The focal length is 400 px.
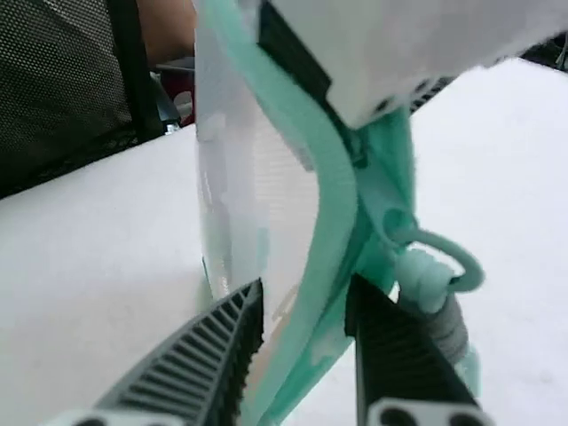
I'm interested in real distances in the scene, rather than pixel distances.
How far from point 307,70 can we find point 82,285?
0.239 metres

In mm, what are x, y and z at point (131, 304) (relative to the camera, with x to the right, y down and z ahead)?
(-92, 61, 257)

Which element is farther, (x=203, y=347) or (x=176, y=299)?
(x=176, y=299)

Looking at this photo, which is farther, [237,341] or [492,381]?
[492,381]

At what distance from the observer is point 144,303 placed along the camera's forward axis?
0.258 m

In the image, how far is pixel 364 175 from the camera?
0.103m

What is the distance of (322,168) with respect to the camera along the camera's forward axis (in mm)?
100

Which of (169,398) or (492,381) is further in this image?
(492,381)

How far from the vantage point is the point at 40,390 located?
0.222m

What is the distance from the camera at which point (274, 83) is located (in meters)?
0.092

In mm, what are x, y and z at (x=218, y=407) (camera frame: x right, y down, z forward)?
(-12, 41, 83)

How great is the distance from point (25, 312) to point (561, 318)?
0.334 m

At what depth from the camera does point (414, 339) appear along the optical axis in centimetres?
9.5

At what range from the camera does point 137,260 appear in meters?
0.279

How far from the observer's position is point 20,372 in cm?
23.0

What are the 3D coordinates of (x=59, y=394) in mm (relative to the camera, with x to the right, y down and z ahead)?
(-119, 102, 221)

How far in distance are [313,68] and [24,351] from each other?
0.810ft

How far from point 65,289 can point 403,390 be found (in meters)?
0.246

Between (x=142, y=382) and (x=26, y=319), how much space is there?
0.702 feet

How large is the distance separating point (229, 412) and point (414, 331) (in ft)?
0.154

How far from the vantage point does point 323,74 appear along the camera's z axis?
83mm
